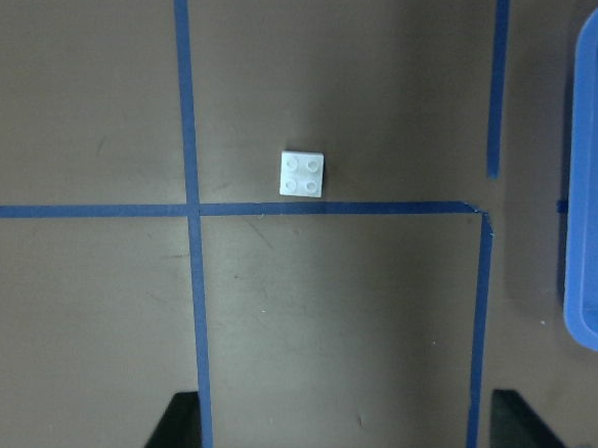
### how far away is the spot at pixel (65, 416) from the camera in this shot
(Unit: centimeters)
roughly 42.8 cm

### the camera and the spot at pixel (419, 134) more than 20 cm apart? Reply YES or NO.
YES

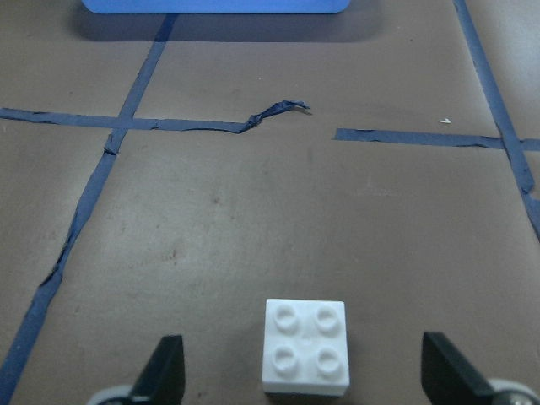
### how far away is the spot at pixel (64, 24) from the camera in this shot
(Unit: centimeters)
roughly 32.5 cm

### the camera and the spot at pixel (516, 278) more than 40 cm apart? Reply YES or NO.
NO

